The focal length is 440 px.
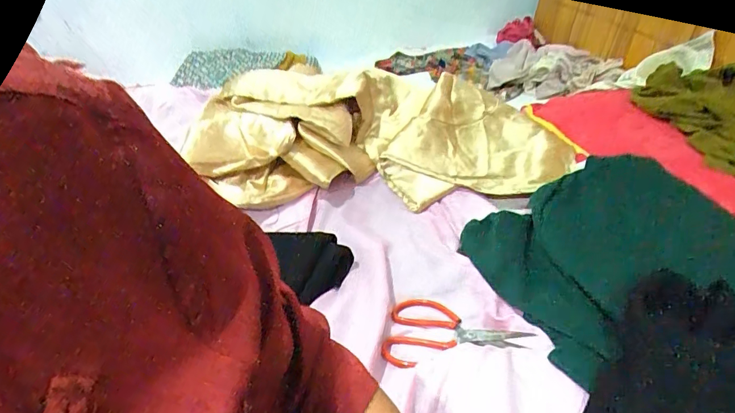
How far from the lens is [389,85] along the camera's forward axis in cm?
87.7

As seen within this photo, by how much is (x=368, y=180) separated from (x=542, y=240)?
0.340 metres

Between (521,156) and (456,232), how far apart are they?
21.6 cm

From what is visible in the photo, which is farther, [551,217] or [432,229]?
[432,229]

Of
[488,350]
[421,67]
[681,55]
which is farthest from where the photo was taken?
[421,67]

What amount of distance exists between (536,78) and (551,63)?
82mm

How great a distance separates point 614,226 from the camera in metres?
0.597

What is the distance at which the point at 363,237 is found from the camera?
0.777 m

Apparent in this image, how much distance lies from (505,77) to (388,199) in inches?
21.24

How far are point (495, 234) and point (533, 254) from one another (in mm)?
74

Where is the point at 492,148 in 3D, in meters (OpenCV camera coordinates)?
(0.241, -0.113, 0.858)

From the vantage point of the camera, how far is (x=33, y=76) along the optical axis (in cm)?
16.9

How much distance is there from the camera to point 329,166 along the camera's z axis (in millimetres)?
802

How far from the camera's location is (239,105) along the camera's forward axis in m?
0.840

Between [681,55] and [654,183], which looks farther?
[681,55]

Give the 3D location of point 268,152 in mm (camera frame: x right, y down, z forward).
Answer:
(-182, -98, 813)

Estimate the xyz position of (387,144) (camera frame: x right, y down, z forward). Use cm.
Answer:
(4.0, -12.2, 87.0)

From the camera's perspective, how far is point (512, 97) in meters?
1.233

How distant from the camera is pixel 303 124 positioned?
81.9cm

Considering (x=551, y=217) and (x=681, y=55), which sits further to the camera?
(x=681, y=55)

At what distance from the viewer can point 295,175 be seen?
0.836 metres

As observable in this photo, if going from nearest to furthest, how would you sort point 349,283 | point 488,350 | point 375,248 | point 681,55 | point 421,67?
point 488,350 → point 349,283 → point 375,248 → point 681,55 → point 421,67

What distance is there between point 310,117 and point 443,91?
0.896ft
